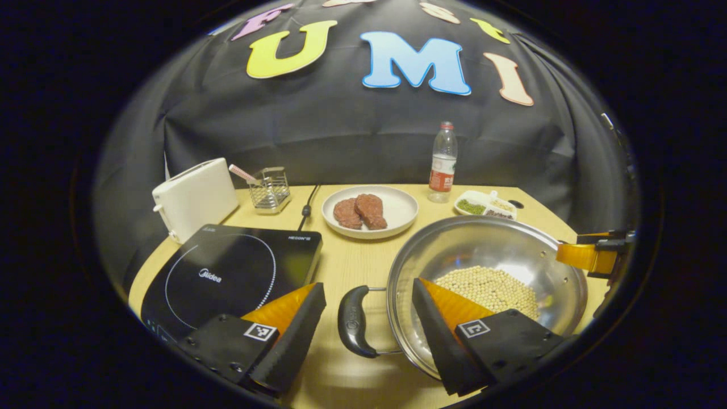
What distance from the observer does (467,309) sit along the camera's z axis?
8.4 cm

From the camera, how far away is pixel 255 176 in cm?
42.4

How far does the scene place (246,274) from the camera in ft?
0.62

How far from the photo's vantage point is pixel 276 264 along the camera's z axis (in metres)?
0.21

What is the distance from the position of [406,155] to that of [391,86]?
0.27 meters

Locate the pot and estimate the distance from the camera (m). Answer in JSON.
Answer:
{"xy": [489, 250], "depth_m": 0.240}

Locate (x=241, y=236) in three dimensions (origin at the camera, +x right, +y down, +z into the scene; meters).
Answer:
(-0.212, 0.058, 0.262)

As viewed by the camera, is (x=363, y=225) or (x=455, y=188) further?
(x=455, y=188)

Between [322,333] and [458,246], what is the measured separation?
0.24 m

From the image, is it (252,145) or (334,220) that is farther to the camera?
(252,145)

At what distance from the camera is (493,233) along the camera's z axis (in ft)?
0.78

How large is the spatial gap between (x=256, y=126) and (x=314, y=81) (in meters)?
0.26

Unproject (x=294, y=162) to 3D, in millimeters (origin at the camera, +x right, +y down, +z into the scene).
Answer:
(-230, -171, 562)

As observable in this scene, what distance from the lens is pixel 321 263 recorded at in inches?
11.42

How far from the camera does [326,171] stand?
580 millimetres

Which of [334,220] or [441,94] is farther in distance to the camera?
[441,94]

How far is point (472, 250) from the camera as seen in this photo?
246 mm

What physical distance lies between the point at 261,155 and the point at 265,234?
42.1 centimetres
